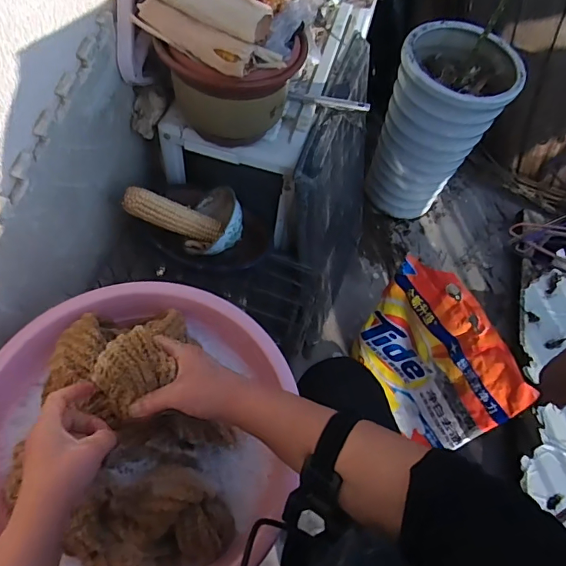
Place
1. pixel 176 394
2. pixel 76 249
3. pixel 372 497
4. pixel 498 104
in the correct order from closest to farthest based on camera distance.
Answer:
1. pixel 372 497
2. pixel 176 394
3. pixel 76 249
4. pixel 498 104

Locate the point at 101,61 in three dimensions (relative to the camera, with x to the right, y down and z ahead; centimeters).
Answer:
(-24.0, -29.2, 60.9)

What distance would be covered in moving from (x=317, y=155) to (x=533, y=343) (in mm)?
810

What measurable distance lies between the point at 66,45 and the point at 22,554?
531 mm

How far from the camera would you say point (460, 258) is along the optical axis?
1332mm

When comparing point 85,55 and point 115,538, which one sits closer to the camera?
point 115,538

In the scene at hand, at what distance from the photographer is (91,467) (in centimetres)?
39.7

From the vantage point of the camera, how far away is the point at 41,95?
1.740ft

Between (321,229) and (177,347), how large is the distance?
46.5 cm

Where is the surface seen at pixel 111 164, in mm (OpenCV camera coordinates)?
(-267, -185, 717)

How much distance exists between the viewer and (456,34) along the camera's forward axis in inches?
43.16

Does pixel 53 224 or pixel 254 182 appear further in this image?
pixel 254 182

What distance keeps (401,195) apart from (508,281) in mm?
389

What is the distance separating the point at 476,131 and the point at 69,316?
3.240 ft

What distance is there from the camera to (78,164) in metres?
0.63

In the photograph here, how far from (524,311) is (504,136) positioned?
1.806ft

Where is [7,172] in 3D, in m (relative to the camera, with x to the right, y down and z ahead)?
(-0.308, -0.123, 0.514)

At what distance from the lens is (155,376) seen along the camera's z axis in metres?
0.45

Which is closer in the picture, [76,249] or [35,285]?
[35,285]

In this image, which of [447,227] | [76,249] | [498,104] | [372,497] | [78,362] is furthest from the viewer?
[447,227]

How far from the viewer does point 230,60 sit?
527 millimetres

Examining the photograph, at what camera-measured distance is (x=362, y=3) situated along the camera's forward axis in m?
0.93

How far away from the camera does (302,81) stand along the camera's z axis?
788 millimetres
